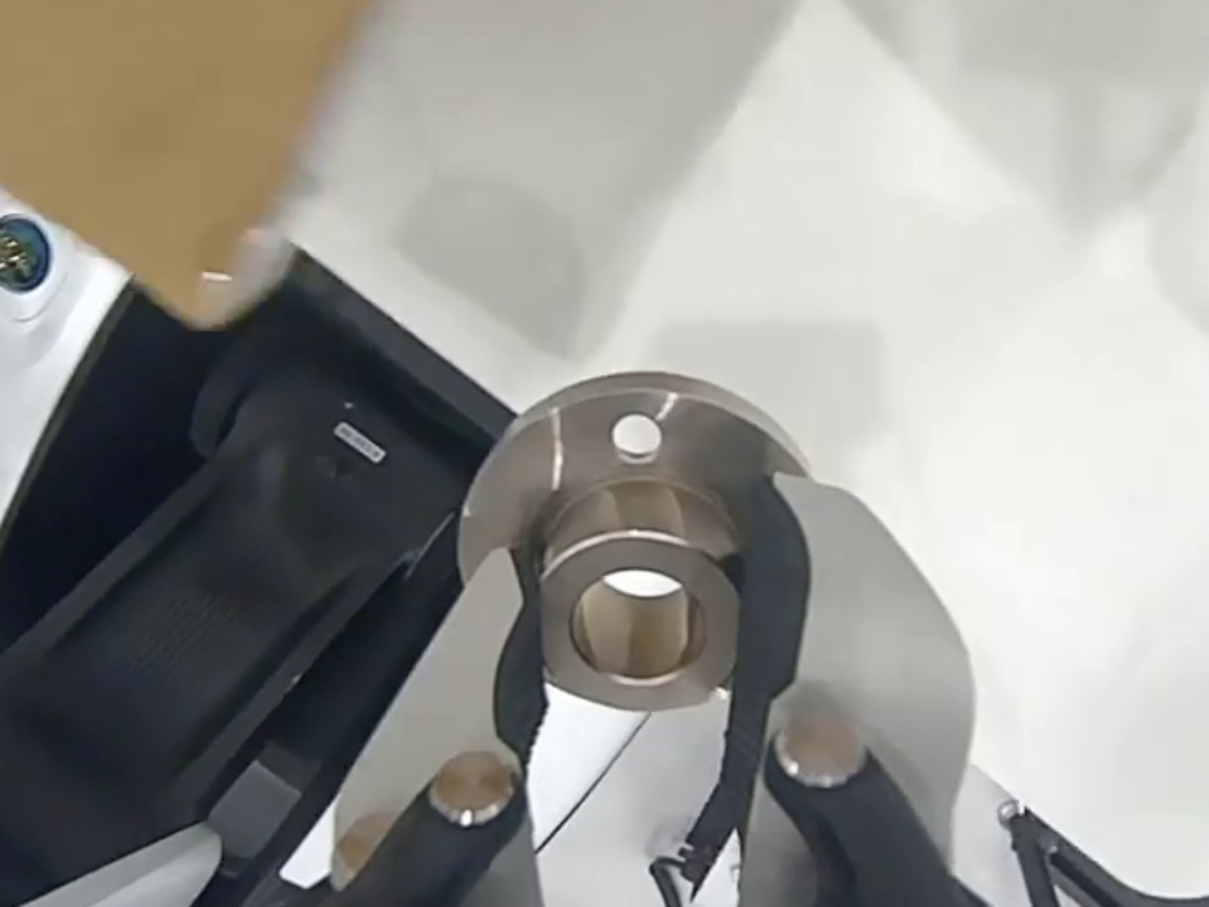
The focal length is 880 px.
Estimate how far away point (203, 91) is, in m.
0.10
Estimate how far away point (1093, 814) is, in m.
0.30
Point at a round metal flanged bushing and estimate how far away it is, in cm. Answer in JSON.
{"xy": [617, 477], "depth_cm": 12.8}
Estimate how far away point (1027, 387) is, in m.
0.25
